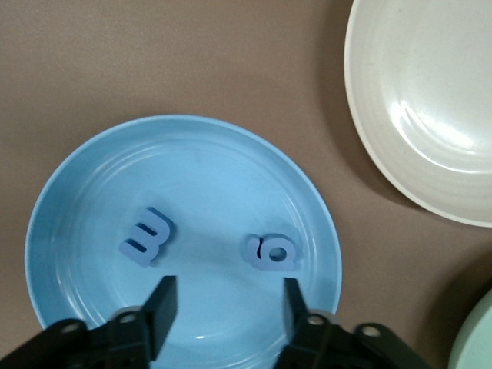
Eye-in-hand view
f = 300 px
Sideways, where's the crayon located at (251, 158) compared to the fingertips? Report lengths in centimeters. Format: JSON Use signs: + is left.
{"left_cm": null}
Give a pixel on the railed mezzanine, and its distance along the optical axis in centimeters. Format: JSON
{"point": null, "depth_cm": null}
Operator question: how far should I jog the arm left/right and up/down to center on the blue plate located at (93, 176)? Report lengths in centimeters. Format: JSON Positive means left and down.
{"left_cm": 8.9, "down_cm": -6.7}
